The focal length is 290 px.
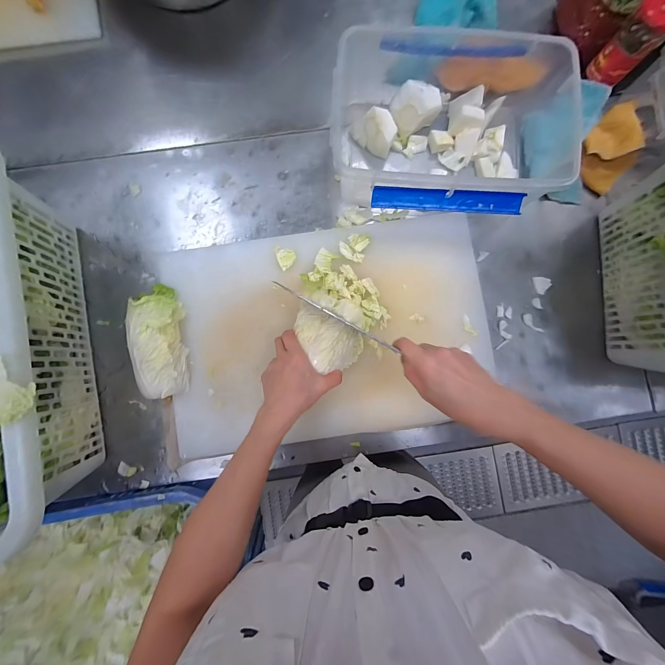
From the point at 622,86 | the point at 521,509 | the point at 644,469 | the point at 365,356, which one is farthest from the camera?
the point at 521,509

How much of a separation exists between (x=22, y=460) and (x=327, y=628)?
1.191 feet

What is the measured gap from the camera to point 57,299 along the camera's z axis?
1.401 feet

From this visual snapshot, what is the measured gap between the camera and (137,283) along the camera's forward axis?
0.511 metres

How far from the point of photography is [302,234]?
1.655ft

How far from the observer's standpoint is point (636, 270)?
1.465 ft

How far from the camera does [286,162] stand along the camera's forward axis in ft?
1.723

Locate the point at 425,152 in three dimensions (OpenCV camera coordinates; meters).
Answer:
(0.173, -0.334, 0.531)

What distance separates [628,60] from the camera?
0.455 m

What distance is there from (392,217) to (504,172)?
0.215 m

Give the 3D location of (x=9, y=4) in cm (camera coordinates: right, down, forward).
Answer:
(-58.6, -59.5, 51.8)

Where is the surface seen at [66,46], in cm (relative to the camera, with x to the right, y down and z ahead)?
(-50.8, -54.5, 54.4)

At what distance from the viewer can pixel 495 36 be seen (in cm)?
44.3

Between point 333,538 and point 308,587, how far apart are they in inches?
3.27

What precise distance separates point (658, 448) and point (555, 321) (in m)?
1.499

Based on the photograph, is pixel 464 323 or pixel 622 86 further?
pixel 622 86

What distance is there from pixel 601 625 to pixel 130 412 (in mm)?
604

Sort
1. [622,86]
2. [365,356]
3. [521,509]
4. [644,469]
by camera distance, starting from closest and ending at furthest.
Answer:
[644,469] → [365,356] → [622,86] → [521,509]

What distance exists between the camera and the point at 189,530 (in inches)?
11.23

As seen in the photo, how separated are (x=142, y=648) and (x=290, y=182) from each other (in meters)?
0.610

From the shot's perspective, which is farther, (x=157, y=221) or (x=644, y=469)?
(x=157, y=221)

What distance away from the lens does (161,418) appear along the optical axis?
0.491 metres

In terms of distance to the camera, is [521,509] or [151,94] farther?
[521,509]
